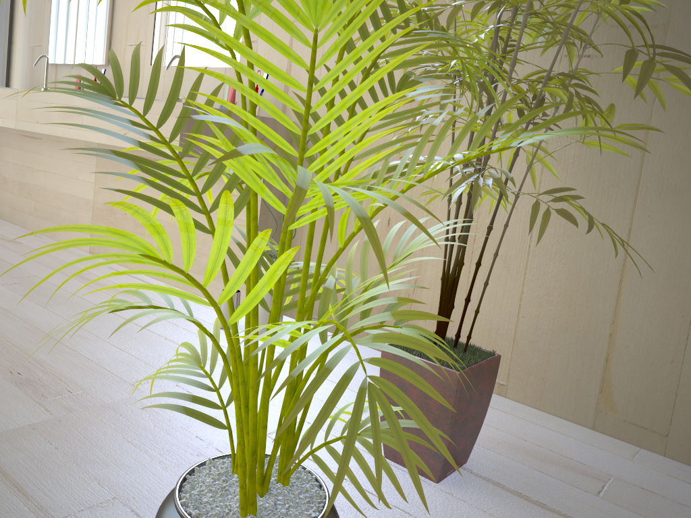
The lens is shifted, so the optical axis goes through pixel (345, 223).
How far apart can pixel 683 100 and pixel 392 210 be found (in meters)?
0.93

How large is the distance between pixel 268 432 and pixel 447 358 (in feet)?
3.09

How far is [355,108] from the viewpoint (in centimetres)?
218

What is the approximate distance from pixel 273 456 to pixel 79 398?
2.88 feet

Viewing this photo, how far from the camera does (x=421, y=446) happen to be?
51.1 inches

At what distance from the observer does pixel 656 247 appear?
157 centimetres

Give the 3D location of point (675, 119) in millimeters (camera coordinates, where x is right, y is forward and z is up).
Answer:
(853, 1542, 267)

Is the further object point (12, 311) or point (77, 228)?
point (12, 311)

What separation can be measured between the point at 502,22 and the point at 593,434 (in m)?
1.14

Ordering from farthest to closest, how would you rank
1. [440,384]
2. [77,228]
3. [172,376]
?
1. [440,384]
2. [172,376]
3. [77,228]

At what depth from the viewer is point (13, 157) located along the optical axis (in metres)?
3.60

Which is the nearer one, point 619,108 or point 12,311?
point 619,108

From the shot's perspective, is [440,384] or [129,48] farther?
[129,48]

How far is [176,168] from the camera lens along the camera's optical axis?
8.59ft

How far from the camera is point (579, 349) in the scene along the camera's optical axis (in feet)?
5.57

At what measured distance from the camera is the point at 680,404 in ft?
5.07

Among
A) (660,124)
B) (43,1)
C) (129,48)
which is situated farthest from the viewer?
(43,1)

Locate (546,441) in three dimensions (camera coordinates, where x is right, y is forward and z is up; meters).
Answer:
(0.53, 1.57, -0.57)

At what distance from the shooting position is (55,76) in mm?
3538

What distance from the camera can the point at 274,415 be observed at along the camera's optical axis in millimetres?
1515

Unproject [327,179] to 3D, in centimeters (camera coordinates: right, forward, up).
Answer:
(-3, 87, 6)

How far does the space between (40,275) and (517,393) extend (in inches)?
78.1

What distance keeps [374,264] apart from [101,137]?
1.13m
